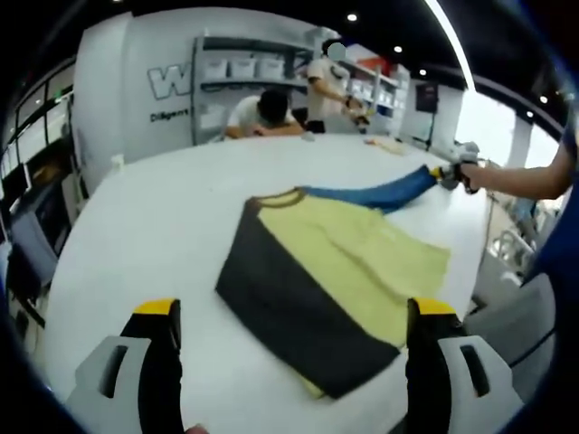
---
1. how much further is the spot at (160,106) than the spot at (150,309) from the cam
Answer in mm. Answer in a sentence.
The depth offset of the spot at (160,106) relative to the spot at (150,309) is 1655 mm.
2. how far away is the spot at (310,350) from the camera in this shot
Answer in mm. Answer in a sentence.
The spot at (310,350) appears at a camera distance of 180 mm.
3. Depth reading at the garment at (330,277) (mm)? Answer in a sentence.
Seen from the camera, the garment at (330,277) lies at a depth of 280 mm.
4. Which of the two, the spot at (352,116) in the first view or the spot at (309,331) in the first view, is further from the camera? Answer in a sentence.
In terms of distance to the camera, between the spot at (352,116) in the first view and the spot at (309,331) in the first view the larger belongs to the spot at (352,116) in the first view.
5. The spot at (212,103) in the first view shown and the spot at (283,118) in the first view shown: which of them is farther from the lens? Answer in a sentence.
Looking at the spot at (212,103) in the first view shown and the spot at (283,118) in the first view shown, the one further back is the spot at (212,103) in the first view shown.
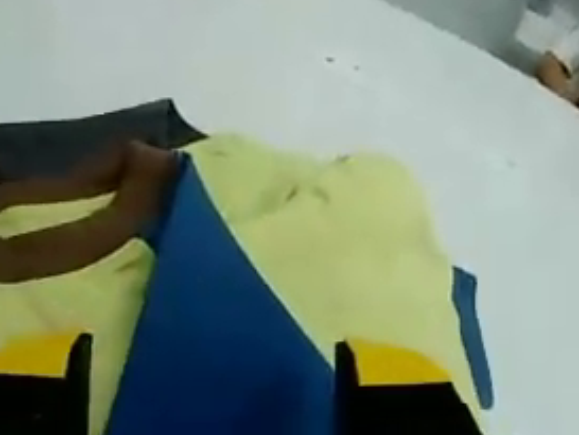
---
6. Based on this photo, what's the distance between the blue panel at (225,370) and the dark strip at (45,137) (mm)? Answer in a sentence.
Measured in 3D, the distance from the blue panel at (225,370) to the dark strip at (45,137) is 176 mm.
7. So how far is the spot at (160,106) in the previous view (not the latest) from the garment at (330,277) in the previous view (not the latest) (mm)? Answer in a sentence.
In the real scene, the spot at (160,106) in the previous view (not the latest) and the garment at (330,277) in the previous view (not the latest) are separated by 2773 mm, point to point.
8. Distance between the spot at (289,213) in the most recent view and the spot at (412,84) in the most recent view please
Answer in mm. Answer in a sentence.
The spot at (289,213) in the most recent view and the spot at (412,84) in the most recent view are 354 mm apart.
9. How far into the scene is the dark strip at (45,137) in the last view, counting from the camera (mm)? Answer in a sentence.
The dark strip at (45,137) in the last view lies at roughly 234 mm from the camera.
